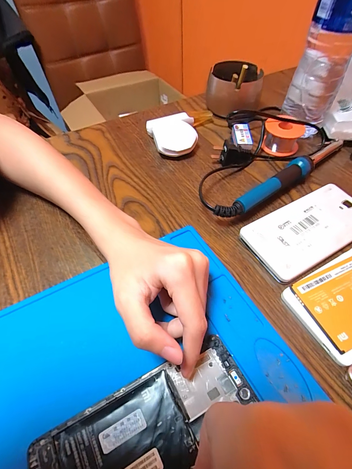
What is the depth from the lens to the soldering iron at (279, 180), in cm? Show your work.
Edge pixels: (219, 217), (342, 141)
True size across the line of sight ≈ 17.3 cm
Size in pixels = √((342 − 219)² + (217 − 141)²) = 145 px
Focal length ≈ 240 px
Distance from the camera = focal length × true size ÷ size in pixels = 240 × 17.3 ÷ 145 = 28.6 cm
